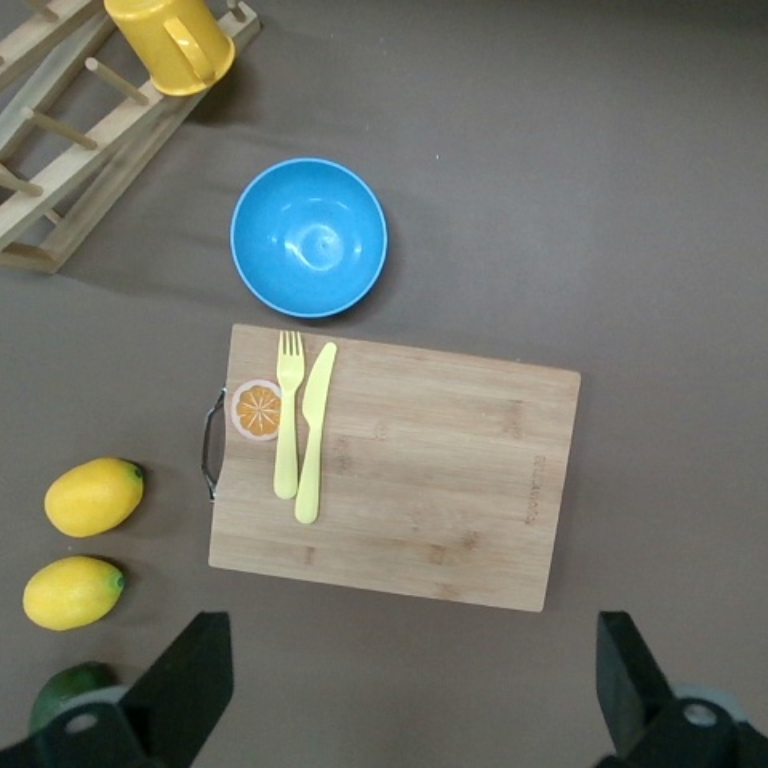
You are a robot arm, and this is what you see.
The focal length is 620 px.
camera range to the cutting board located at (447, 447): 59.1 centimetres
